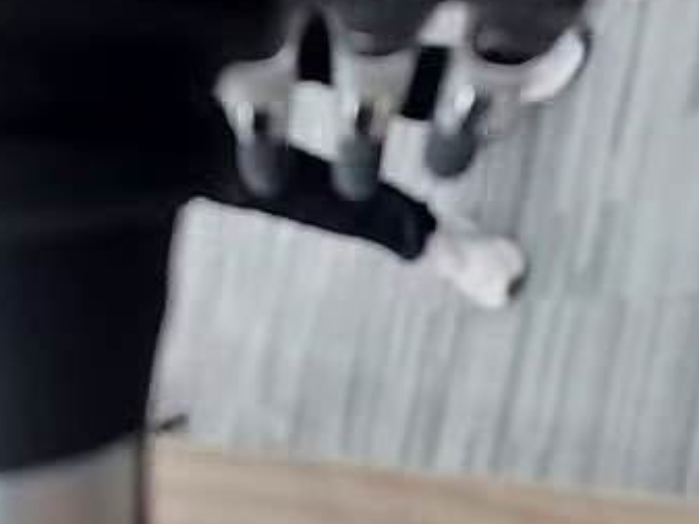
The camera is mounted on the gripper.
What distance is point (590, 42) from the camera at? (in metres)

1.156 m.

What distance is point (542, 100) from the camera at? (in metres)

1.226 m.

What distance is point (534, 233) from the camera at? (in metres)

1.147 m.

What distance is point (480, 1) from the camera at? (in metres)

0.093 m.

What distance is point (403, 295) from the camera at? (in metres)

1.498 m.

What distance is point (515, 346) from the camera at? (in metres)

1.113 m.

